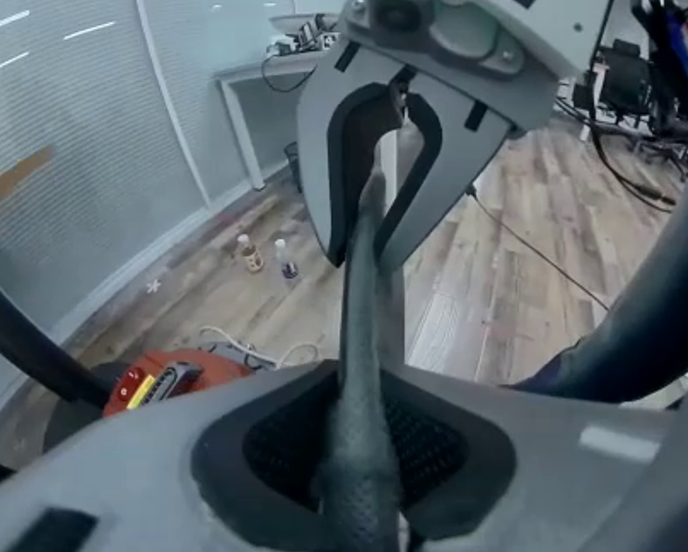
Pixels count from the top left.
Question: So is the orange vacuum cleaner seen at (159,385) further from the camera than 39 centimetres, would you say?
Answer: No

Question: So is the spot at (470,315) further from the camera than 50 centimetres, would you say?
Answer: Yes

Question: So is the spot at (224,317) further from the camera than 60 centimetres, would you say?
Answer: Yes

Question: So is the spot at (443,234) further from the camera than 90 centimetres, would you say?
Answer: Yes

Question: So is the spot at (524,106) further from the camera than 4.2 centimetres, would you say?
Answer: Yes

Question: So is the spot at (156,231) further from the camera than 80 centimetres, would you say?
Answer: Yes

